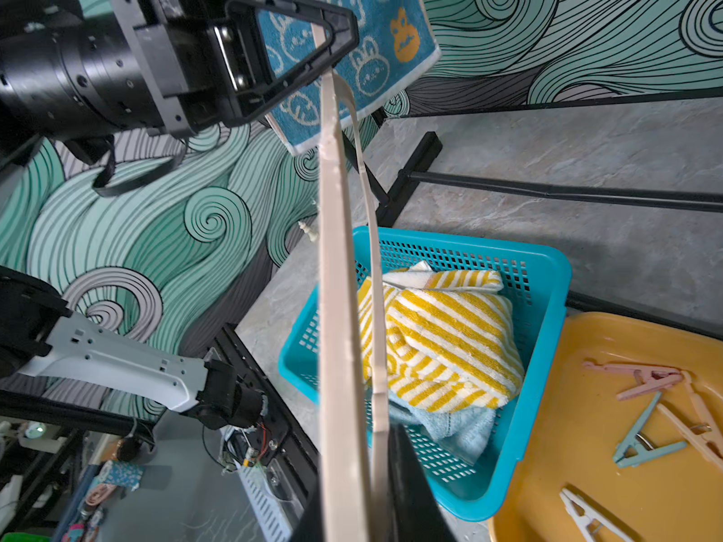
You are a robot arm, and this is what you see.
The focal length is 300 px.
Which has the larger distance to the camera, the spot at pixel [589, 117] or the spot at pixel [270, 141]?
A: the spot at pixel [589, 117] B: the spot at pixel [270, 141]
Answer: B
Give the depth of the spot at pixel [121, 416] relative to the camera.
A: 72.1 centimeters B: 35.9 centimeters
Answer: A
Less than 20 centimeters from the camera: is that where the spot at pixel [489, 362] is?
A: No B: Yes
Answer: A
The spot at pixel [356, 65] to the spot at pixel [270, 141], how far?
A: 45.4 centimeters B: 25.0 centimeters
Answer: A
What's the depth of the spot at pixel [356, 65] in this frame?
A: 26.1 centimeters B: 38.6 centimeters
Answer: B
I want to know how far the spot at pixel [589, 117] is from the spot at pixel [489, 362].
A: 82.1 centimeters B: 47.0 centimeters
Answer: B
